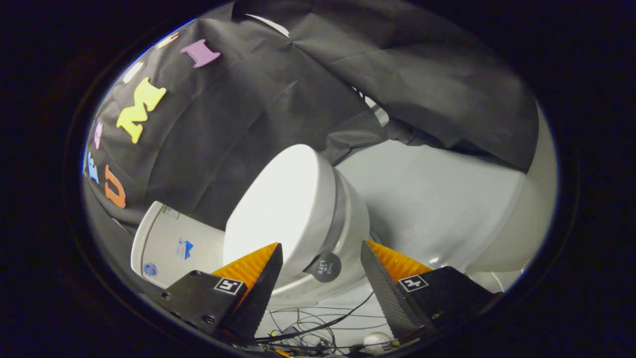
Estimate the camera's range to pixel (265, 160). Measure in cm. The distance between the lens and pixel (265, 160) is 96.5 centimeters.
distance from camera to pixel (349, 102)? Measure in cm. From the lens, pixel (349, 102) is about 82.8 centimeters away.
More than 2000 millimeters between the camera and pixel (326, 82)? no
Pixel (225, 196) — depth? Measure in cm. Looking through the camera, pixel (225, 196) is about 94.1 centimeters away.
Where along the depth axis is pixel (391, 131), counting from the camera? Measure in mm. Pixel (391, 131) appears at a camera distance of 881 millimeters.
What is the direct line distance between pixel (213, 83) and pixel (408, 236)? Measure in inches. The Euclidean distance from pixel (213, 83) to pixel (408, 236) measures 48.6 inches.
